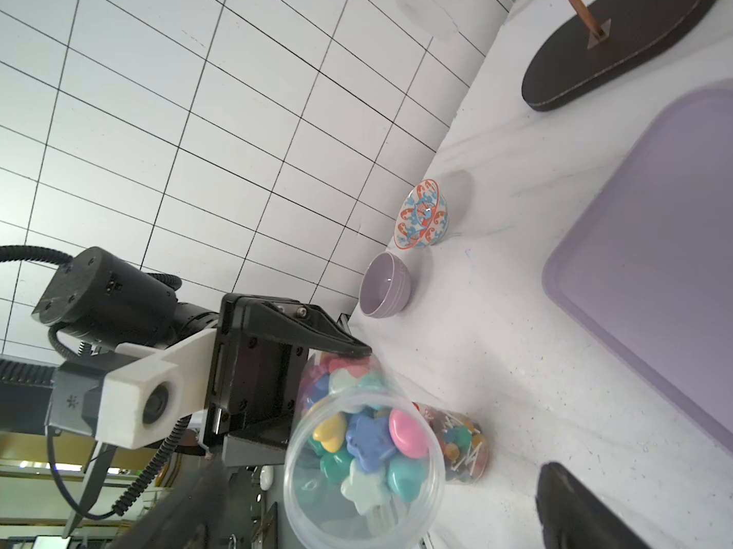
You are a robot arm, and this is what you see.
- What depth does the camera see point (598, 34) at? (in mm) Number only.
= 411
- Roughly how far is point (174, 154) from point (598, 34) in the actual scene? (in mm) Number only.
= 661
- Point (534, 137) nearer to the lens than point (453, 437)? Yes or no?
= No.
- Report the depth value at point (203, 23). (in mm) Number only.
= 577
